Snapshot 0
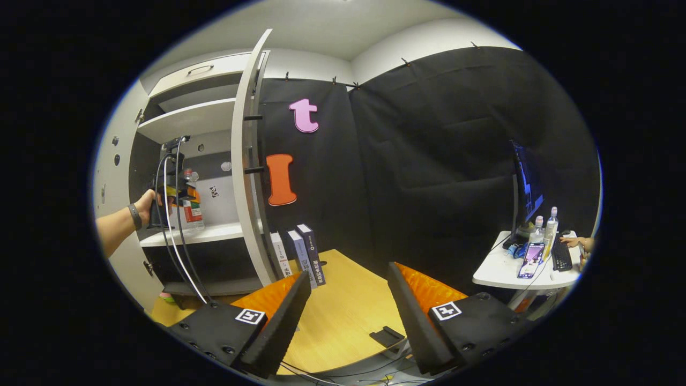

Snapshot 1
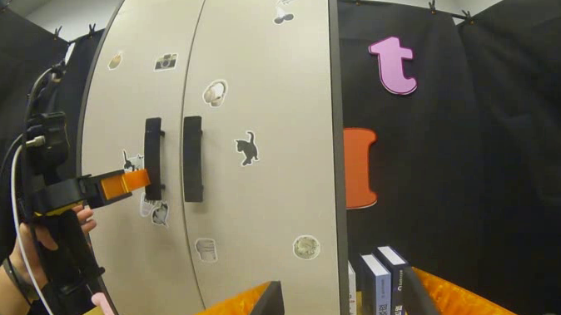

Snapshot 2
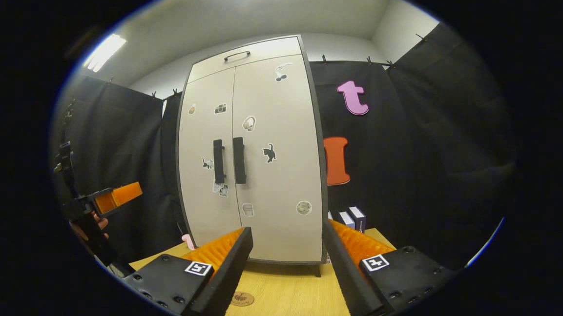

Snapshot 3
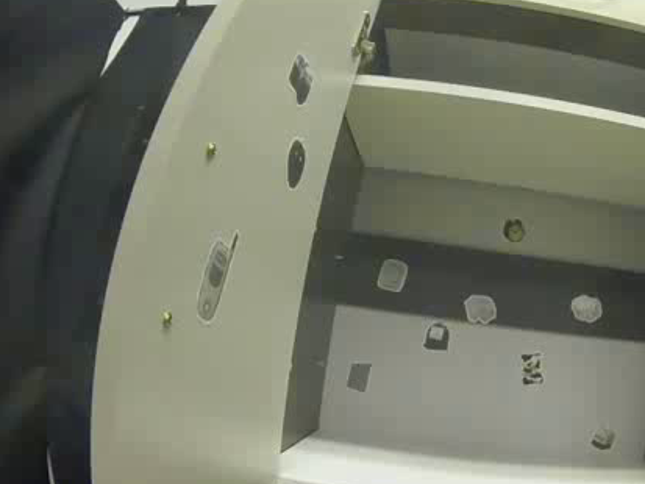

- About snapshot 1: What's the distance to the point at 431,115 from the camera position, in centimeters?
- 90.0 centimeters
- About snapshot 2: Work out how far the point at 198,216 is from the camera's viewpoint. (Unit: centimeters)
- 49.1 centimeters
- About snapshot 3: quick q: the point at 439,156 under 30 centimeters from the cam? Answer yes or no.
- no
